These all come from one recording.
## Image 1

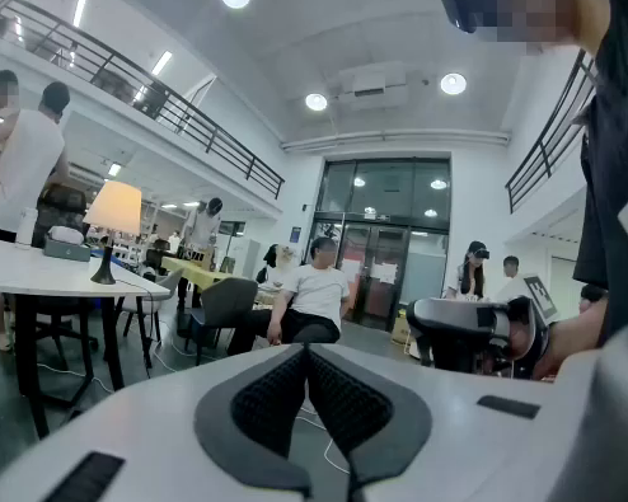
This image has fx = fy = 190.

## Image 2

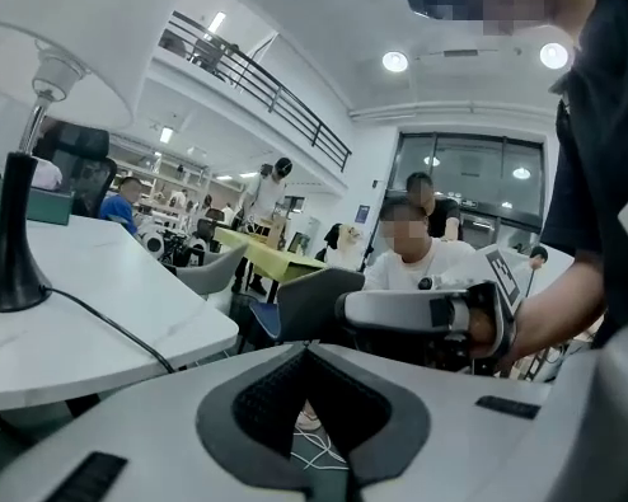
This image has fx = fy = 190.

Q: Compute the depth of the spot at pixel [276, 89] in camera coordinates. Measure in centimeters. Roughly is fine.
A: About 293 cm.
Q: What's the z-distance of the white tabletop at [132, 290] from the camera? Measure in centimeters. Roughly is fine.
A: About 18 cm.
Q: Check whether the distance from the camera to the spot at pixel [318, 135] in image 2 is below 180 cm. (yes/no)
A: No.
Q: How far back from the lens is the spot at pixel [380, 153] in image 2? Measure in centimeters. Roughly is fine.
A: About 427 cm.
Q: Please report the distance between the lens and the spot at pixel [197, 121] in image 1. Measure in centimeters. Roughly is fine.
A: About 296 cm.
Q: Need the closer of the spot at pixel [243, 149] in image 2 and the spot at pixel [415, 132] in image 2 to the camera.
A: The spot at pixel [243, 149] in image 2.
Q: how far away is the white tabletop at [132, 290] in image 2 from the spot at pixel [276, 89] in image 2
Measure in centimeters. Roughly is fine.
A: About 414 cm.
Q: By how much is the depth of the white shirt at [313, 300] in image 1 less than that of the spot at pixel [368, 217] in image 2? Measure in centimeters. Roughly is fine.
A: 286 cm.
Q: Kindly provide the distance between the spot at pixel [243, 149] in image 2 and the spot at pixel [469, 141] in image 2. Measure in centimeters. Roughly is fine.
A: About 495 cm.
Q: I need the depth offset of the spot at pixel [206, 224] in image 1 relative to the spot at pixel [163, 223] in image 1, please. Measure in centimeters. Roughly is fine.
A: About -214 cm.
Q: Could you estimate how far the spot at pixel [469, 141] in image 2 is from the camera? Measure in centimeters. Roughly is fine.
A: About 335 cm.
